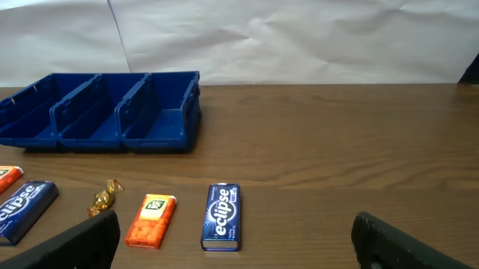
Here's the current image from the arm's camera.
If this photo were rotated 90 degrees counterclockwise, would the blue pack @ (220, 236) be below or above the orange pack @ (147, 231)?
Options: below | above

above

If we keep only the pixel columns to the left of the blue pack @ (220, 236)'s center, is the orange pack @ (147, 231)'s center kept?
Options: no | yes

yes

